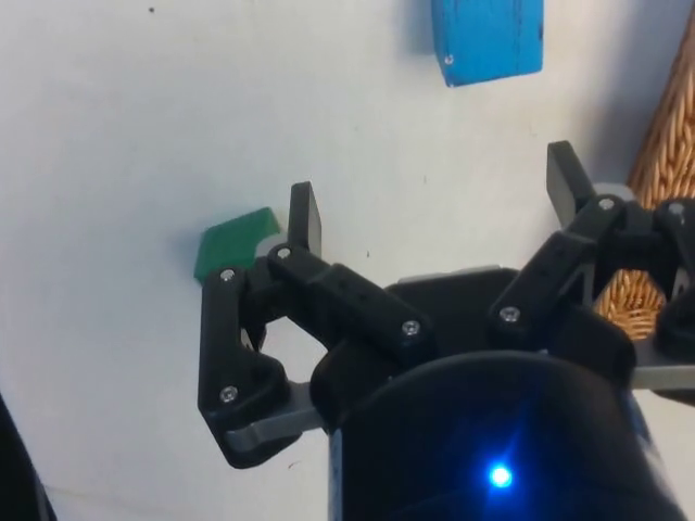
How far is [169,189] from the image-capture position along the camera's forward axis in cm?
43.0

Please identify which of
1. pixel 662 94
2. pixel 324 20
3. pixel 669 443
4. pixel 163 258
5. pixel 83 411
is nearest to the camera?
pixel 324 20

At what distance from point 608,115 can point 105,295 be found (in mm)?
362

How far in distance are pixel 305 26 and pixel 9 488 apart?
49.3 cm

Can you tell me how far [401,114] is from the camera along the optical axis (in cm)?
40.4

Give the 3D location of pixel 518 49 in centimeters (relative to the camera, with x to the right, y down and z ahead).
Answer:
(8.3, -10.9, 32.7)

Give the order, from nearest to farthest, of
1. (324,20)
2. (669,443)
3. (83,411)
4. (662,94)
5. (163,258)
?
(324,20) < (662,94) < (163,258) < (83,411) < (669,443)

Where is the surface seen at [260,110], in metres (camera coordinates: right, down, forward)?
(-0.054, -0.098, 0.399)

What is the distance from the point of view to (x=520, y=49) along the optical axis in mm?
327

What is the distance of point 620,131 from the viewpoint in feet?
1.366

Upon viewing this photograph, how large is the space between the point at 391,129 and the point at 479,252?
11.6 cm

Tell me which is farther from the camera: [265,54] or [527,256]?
[527,256]

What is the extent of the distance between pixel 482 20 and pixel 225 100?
0.158 meters

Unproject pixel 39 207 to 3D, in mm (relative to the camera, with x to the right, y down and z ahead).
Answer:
(-203, -42, 436)

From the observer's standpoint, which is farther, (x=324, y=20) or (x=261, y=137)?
(x=261, y=137)

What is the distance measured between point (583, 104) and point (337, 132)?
151 mm

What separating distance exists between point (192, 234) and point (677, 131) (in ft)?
0.985

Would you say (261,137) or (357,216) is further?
(357,216)

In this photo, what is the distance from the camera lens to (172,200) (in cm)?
43.5

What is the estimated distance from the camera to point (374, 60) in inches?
15.08

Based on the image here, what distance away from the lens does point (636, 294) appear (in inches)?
18.70

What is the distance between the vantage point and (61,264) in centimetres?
46.4

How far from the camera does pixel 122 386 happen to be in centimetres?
54.0
